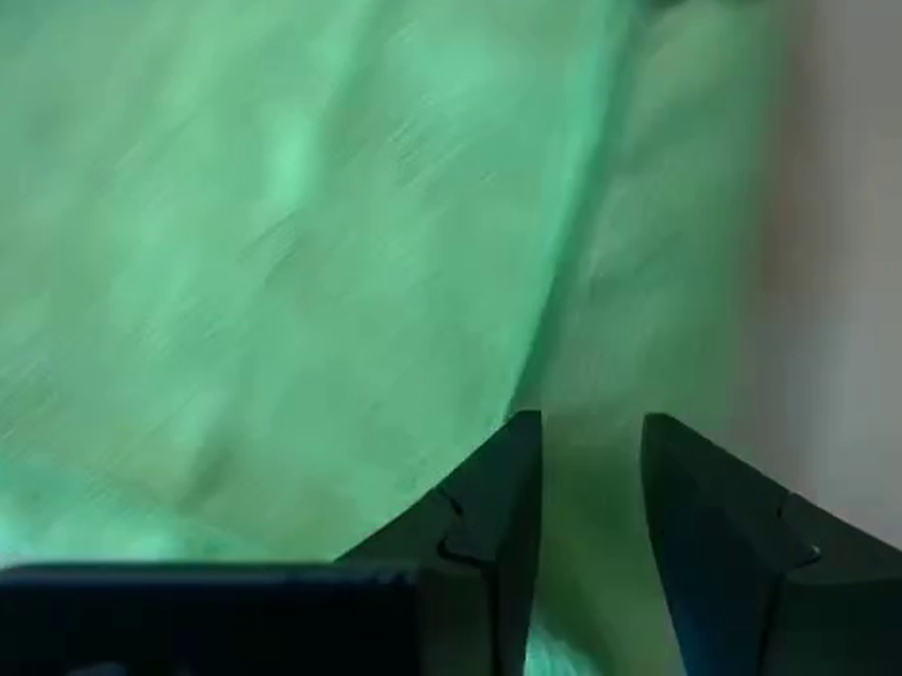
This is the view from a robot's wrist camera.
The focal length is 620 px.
> If the hand keeps moving straight where it points, how far until the fingertips are level with the lime-green towel at pixel (x=338, y=217)?
About 4.4 centimetres
> teleop check: sideways distance from claw to the lime-green towel at pixel (x=338, y=217)?
5.7 centimetres to the left
> Vertical misalignment, gripper frame, to the lime-green towel at pixel (x=338, y=217): how much and which way?
3.3 centimetres up
